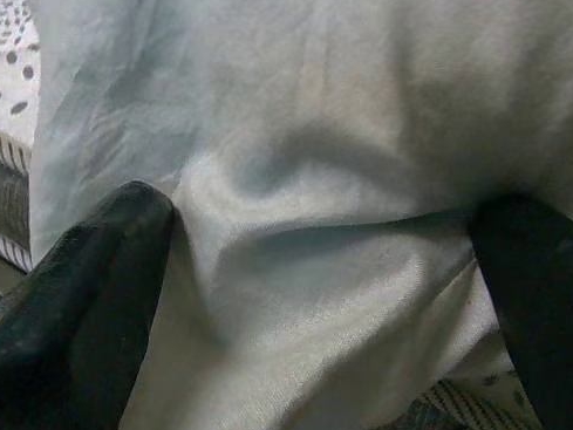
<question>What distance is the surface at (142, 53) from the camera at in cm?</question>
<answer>8.7cm</answer>
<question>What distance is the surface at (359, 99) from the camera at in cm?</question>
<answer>7.1cm</answer>
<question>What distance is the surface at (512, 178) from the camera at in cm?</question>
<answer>8.5cm</answer>
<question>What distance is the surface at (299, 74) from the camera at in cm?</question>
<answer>7.3cm</answer>
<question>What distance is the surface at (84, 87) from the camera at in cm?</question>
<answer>9.3cm</answer>
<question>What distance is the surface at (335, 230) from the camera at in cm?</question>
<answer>8.8cm</answer>
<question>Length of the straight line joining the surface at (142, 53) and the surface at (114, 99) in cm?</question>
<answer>1.2cm</answer>
